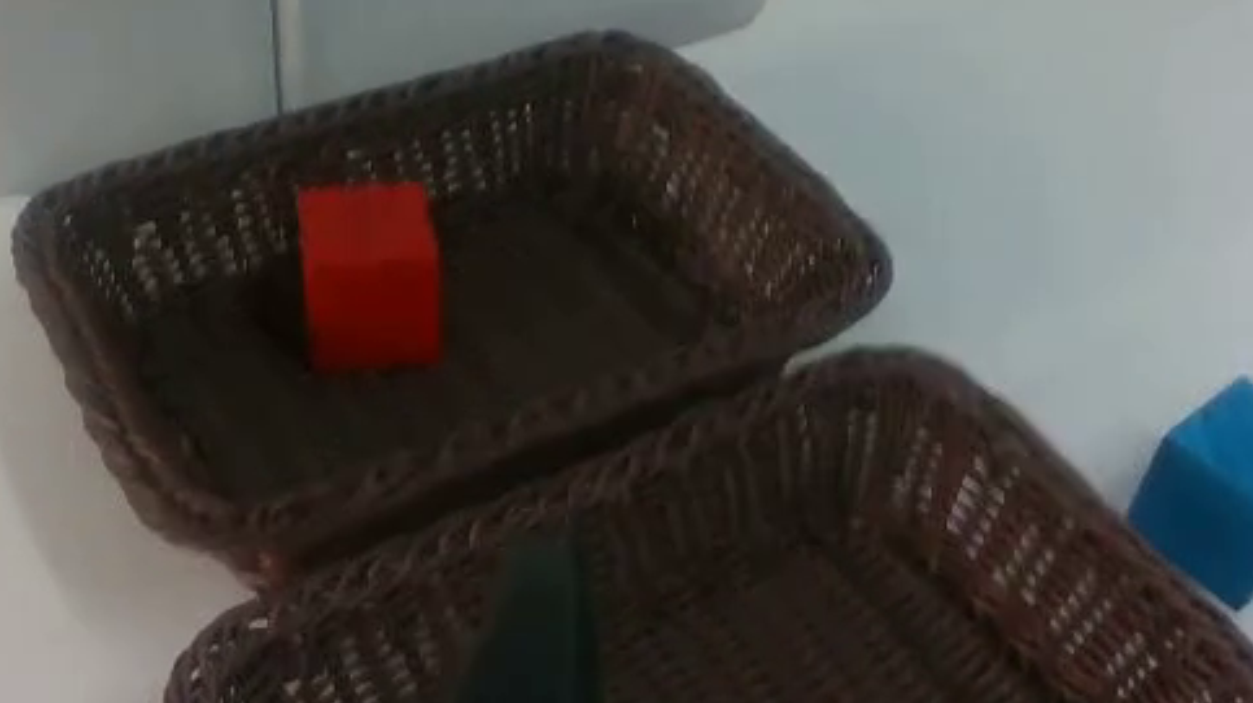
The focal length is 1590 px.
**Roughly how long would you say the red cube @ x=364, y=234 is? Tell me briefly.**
The estimate for the length of the red cube @ x=364, y=234 is 2.8 inches.

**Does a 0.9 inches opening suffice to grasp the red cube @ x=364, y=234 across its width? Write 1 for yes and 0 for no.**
0

